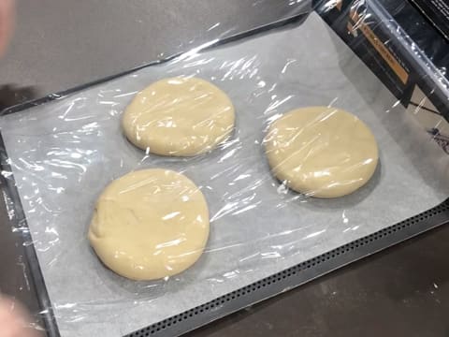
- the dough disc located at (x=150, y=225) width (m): 0.130
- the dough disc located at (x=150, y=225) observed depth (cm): 94.6
